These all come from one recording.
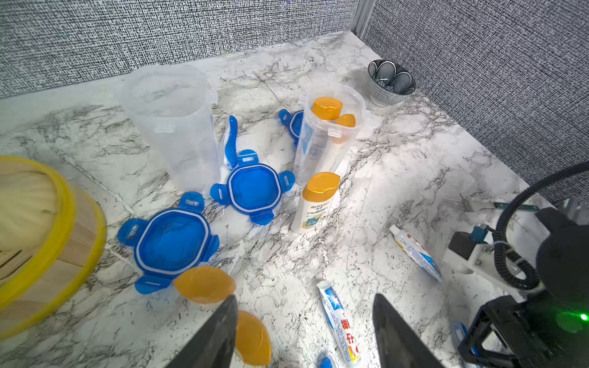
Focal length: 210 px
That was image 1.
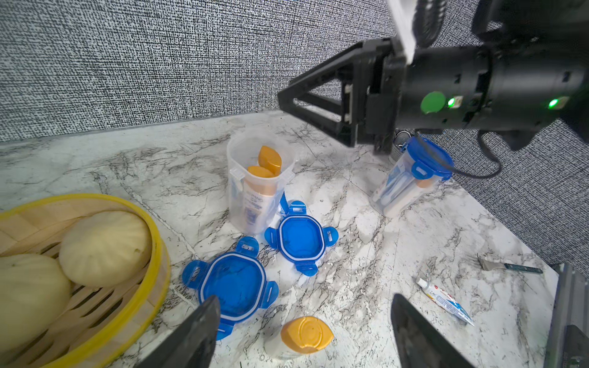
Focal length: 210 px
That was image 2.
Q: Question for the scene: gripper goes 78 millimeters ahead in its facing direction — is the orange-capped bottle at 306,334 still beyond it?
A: No.
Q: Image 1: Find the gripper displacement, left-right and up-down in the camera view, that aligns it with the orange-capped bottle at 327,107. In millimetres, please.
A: right by 34, up by 54
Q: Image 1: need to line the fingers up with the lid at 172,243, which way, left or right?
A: left
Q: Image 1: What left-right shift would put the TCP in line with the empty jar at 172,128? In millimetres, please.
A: left by 119
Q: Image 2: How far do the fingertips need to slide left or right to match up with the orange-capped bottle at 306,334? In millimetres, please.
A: right by 4
